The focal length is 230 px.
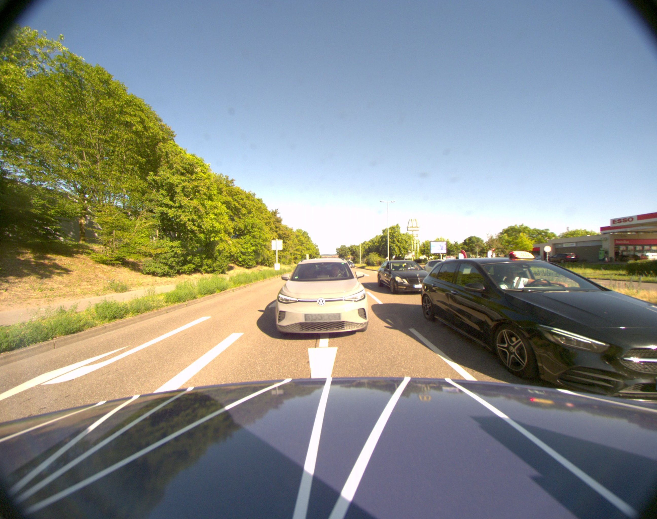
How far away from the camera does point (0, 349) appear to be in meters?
3.85

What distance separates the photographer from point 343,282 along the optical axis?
5294 millimetres

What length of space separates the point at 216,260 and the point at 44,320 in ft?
47.6

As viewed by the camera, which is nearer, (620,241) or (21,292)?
(21,292)

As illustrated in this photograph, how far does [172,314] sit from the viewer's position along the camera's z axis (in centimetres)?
788

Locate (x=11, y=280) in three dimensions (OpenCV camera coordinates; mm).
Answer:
(-11873, 699, 8613)

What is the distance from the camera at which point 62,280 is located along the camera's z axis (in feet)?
33.0

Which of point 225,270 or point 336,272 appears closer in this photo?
point 336,272

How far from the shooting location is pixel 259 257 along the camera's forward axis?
33756mm

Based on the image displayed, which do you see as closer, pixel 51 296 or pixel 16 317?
pixel 16 317

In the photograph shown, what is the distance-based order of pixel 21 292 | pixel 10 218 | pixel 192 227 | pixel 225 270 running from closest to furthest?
pixel 21 292, pixel 10 218, pixel 192 227, pixel 225 270

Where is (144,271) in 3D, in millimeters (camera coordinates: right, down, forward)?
(-11059, 575, 13802)

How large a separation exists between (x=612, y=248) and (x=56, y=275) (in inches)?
2580

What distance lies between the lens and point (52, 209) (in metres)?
10.6

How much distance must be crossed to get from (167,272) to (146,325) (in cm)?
946

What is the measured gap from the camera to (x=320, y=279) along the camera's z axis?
5.42 m

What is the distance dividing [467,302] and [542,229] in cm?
8125

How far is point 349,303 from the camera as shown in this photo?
4303mm

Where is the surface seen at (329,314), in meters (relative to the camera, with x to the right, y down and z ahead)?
(0.00, 0.94, 4.15)

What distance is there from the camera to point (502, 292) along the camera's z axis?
177 inches

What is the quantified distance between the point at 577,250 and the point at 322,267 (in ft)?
176

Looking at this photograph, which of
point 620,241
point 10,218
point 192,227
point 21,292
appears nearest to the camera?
point 21,292

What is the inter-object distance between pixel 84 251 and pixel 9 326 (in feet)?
35.2
